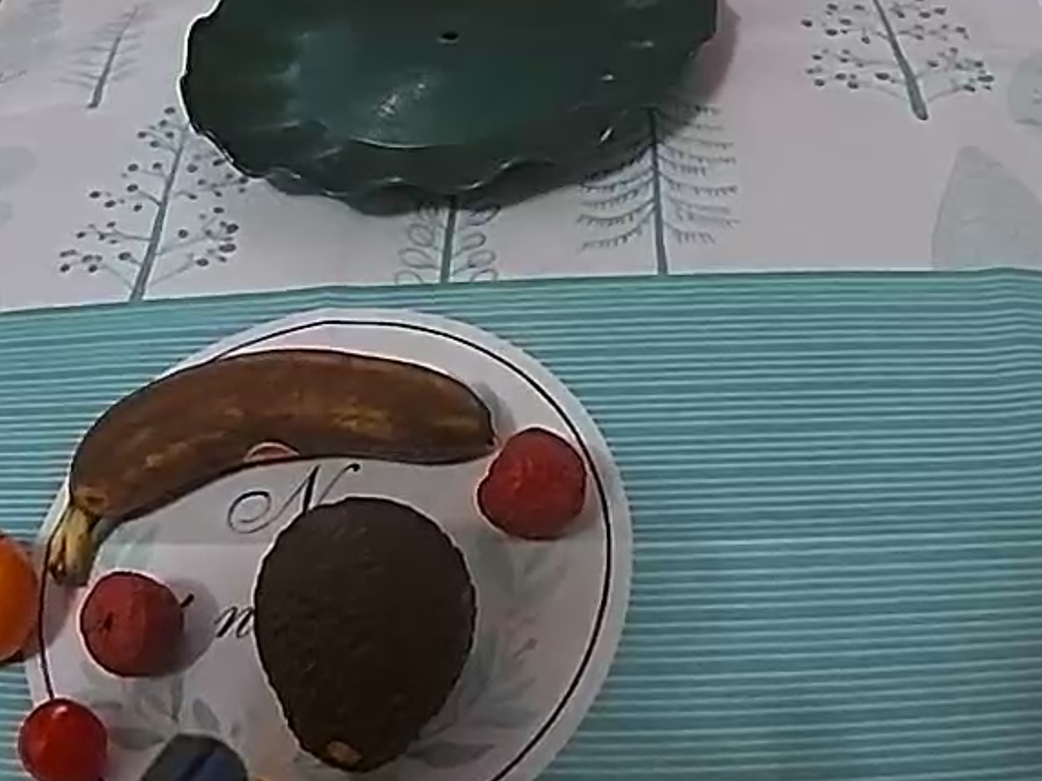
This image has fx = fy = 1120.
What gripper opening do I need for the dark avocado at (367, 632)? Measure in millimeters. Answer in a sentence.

A gripper closing on the dark avocado at (367, 632) needs an opening of about 60 millimeters.

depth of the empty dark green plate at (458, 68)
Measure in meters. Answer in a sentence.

The estimated depth of the empty dark green plate at (458, 68) from the camera is 0.468 meters.

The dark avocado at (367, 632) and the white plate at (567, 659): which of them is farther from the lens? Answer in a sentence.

Between the dark avocado at (367, 632) and the white plate at (567, 659), the object deeper in the scene is the white plate.

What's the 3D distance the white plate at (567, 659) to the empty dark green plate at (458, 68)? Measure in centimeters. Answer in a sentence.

Going straight from the white plate at (567, 659) to the empty dark green plate at (458, 68) covers 28.0 centimeters.

